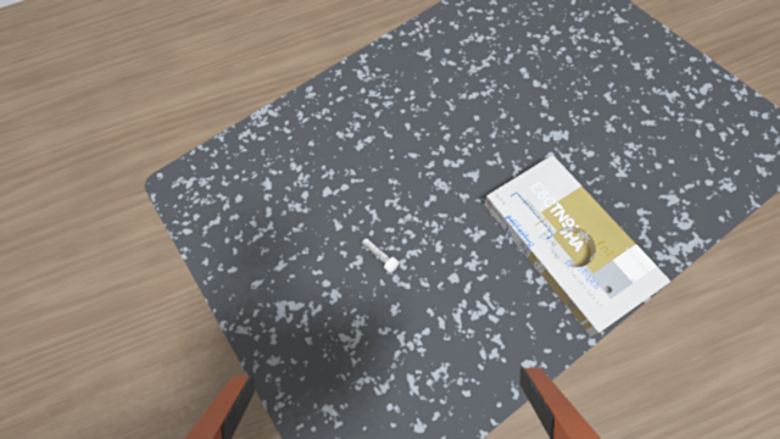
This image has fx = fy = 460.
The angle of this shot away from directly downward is 24°.
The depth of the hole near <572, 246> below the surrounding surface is 10 mm.
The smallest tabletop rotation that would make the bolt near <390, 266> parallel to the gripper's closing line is 45°.
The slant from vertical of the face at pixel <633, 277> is 90°.
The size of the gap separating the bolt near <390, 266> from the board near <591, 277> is 76 mm.
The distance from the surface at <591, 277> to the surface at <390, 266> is 129 mm.
